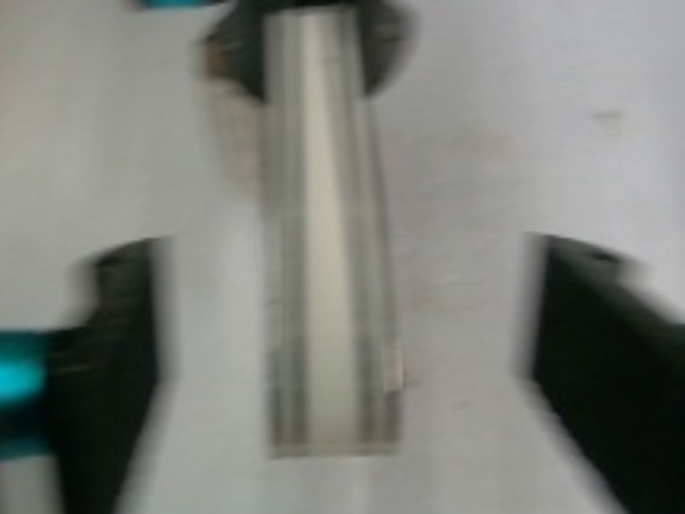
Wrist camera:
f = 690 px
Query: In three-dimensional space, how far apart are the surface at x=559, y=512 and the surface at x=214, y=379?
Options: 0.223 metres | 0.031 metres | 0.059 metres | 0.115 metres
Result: 0.115 metres
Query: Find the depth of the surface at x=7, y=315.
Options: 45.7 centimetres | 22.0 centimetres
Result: 22.0 centimetres
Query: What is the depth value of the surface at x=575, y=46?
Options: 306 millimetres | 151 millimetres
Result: 306 millimetres
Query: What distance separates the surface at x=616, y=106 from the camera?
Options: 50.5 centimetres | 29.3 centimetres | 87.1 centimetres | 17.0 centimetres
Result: 29.3 centimetres
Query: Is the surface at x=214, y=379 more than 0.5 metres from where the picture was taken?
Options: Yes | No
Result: No
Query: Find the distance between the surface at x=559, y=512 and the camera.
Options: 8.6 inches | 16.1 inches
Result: 8.6 inches
